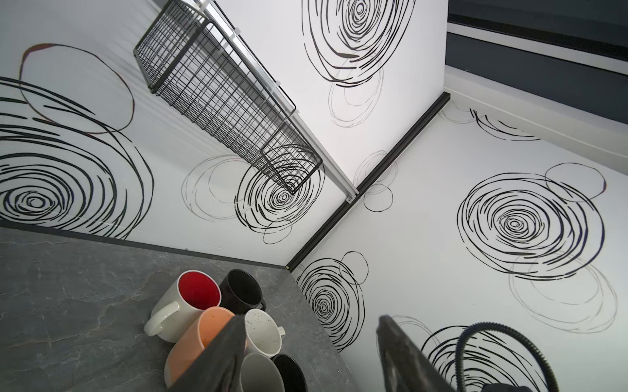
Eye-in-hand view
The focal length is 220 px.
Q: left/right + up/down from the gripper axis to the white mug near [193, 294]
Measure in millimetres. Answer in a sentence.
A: Aligning the claw with the white mug near [193, 294] in the gripper's frame takes 218 mm to the left and 245 mm down.
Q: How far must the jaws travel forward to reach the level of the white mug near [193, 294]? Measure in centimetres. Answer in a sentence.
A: The gripper's remaining advance to be level with the white mug near [193, 294] is 23.3 cm.
